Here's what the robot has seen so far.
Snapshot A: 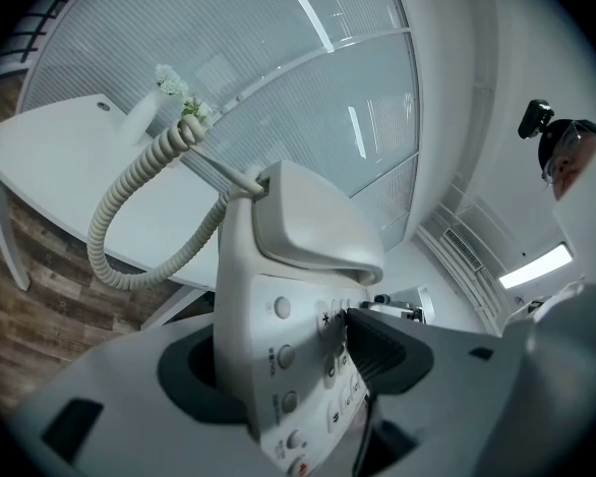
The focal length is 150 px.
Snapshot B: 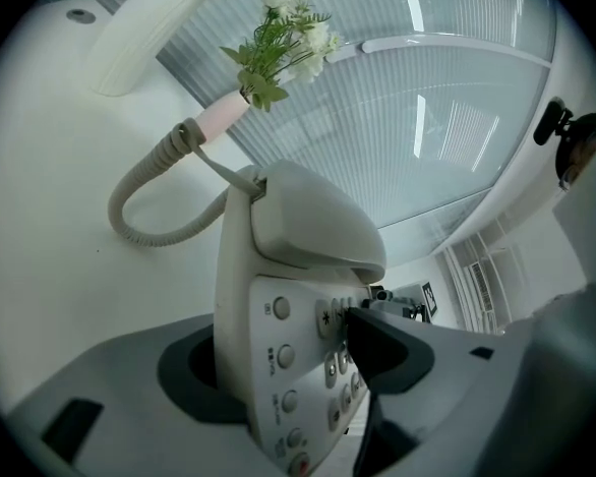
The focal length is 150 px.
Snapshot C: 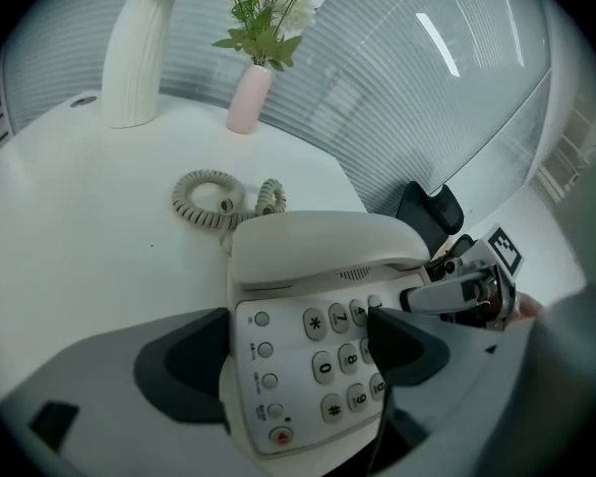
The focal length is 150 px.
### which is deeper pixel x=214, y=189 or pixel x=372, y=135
pixel x=372, y=135

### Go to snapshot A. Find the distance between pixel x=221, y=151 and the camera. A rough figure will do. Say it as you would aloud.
sixty-five centimetres

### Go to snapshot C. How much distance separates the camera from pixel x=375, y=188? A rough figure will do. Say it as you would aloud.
sixty-seven centimetres

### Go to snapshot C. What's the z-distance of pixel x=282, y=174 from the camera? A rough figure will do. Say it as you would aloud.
twenty-four centimetres

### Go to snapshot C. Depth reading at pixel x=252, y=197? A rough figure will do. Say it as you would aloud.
eighteen centimetres

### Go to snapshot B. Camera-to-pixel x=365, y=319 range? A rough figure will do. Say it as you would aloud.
seven centimetres

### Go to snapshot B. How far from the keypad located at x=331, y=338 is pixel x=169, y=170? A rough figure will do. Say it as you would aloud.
twenty-eight centimetres

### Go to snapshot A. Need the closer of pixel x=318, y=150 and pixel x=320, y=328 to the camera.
pixel x=320, y=328

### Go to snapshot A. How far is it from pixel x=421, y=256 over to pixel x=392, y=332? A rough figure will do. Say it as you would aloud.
three hundred sixty-nine centimetres

